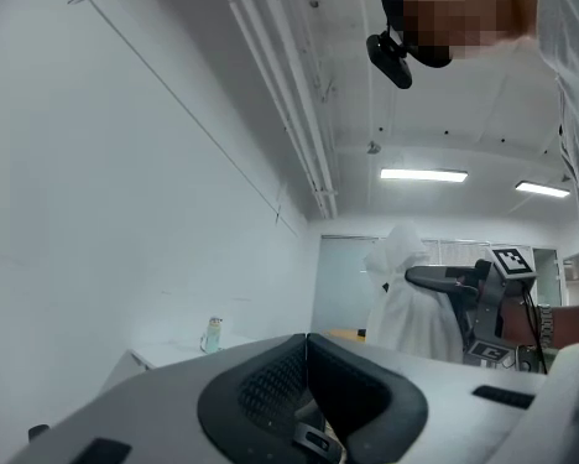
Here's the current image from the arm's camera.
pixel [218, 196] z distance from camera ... 1.4 meters
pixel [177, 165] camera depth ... 1.1 meters
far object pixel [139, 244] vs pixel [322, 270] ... Pixel [322, 270]
